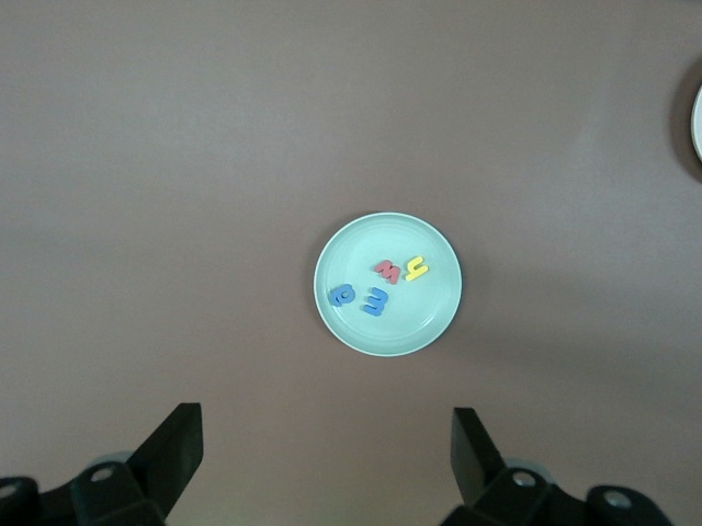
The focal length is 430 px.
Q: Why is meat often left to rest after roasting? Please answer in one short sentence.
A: Resting helps the meat retain its juices when it is carved.
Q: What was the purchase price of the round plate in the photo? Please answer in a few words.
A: The photo cannot show that.
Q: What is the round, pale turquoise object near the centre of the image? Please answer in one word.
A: Plate
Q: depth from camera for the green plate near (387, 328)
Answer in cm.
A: ~60.4 centimeters.
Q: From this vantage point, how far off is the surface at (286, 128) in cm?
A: ~56.8 centimeters.
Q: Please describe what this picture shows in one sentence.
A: The picture shows a pale turquoise plate holding four small red, yellow and blue pieces on a plain greyish-brown surface, with two black gripper fingers at the bottom and part of a pale object at the right edge.
